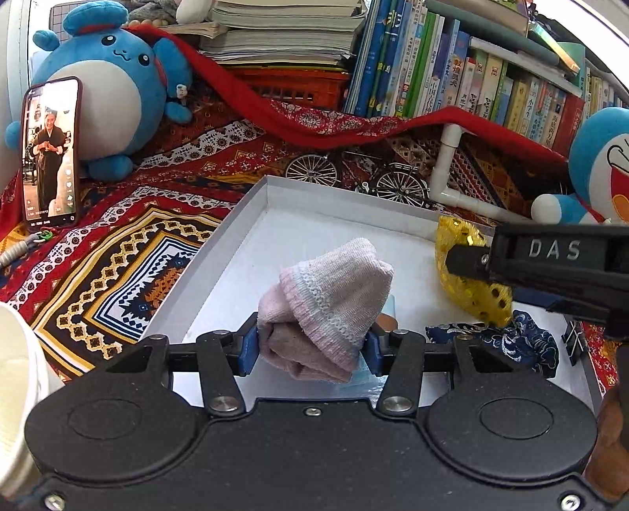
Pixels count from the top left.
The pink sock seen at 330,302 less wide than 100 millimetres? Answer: Yes
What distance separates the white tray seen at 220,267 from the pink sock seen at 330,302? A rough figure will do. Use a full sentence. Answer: A string stretched from the white tray seen at 220,267 to the pink sock seen at 330,302 would measure 0.12 metres.
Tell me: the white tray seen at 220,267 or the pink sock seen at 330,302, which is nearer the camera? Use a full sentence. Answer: Weighing the white tray seen at 220,267 against the pink sock seen at 330,302 for camera distance, the nearer is the pink sock.
